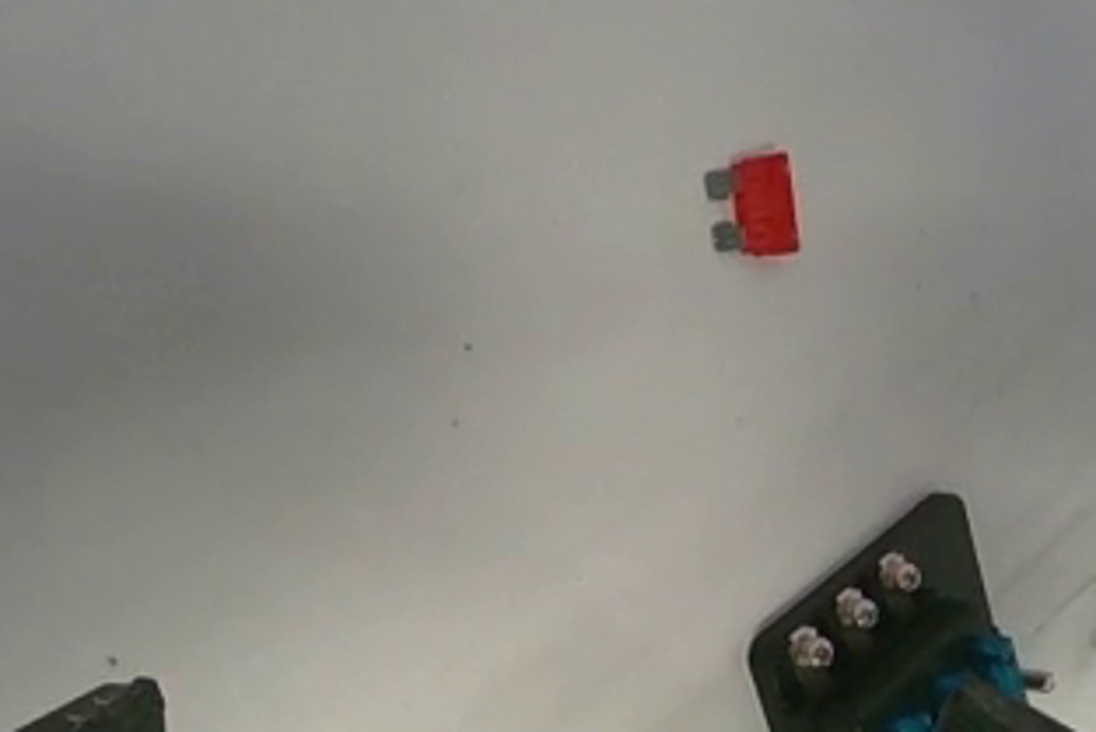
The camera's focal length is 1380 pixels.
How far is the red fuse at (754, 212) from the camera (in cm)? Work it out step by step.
True span ≈ 1.9 cm
Edges: (747, 154), (760, 258)
Span in pixels = sqrt((760 - 747)^2 + (258 - 154)^2) = 105 px
Depth = focal length * true span / span in pixels = 1380 * 1.9 / 105 = 25.0 cm
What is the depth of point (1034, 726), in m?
0.124
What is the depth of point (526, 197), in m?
0.223
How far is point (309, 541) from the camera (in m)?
0.200
